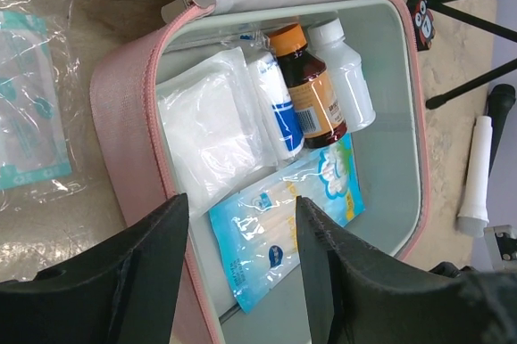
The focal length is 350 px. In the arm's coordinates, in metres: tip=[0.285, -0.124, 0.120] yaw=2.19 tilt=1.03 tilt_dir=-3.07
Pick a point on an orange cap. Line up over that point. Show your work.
Orange cap: pixel (287, 39)
Where the gripper would land: (137, 178)
Error right in the picture ≈ 0.098 m
Error up in the picture ≈ 0.102 m
Picture right, in the arm's axes = (cos(yaw), sin(yaw)) = (cos(2.19), sin(2.19)) = (-0.580, 0.814)
Picture up, in the arm's axes = (-sin(yaw), cos(yaw)) = (-0.814, -0.580)
Move = error right * picture right + error up * picture up = 0.098 * (-0.580, 0.814) + 0.102 * (-0.814, -0.580) = (-0.140, 0.021) m
New position = tip + move = (0.285, -0.124) + (-0.140, 0.021) = (0.145, -0.103) m
Distance to move = sqrt((-0.140)^2 + 0.021^2) = 0.142 m
Lined up already (within 0.02 m)? 0.142 >= 0.02, so no
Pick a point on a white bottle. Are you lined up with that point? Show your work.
White bottle: pixel (342, 61)
Where the gripper would land: (137, 178)
Error right in the picture ≈ 0.160 m
Error up in the picture ≈ 0.094 m
Picture right, in the arm's axes = (cos(yaw), sin(yaw)) = (cos(2.19), sin(2.19)) = (-0.580, 0.814)
Picture up, in the arm's axes = (-sin(yaw), cos(yaw)) = (-0.814, -0.580)
Move = error right * picture right + error up * picture up = 0.160 * (-0.580, 0.814) + 0.094 * (-0.814, -0.580) = (-0.169, 0.076) m
New position = tip + move = (0.285, -0.124) + (-0.169, 0.076) = (0.116, -0.048) m
Distance to move = sqrt((-0.169)^2 + 0.076^2) = 0.185 m
Lined up (within 0.02 m)? 0.185 >= 0.02, so no
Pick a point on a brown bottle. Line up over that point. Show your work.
Brown bottle: pixel (319, 112)
Where the gripper would land: (137, 178)
Error right in the picture ≈ 0.130 m
Error up in the picture ≈ 0.048 m
Picture right, in the arm's axes = (cos(yaw), sin(yaw)) = (cos(2.19), sin(2.19)) = (-0.580, 0.814)
Picture up, in the arm's axes = (-sin(yaw), cos(yaw)) = (-0.814, -0.580)
Move = error right * picture right + error up * picture up = 0.130 * (-0.580, 0.814) + 0.048 * (-0.814, -0.580) = (-0.114, 0.078) m
New position = tip + move = (0.285, -0.124) + (-0.114, 0.078) = (0.171, -0.046) m
Distance to move = sqrt((-0.114)^2 + 0.078^2) = 0.138 m
Lined up already (within 0.02 m)? 0.138 >= 0.02, so no
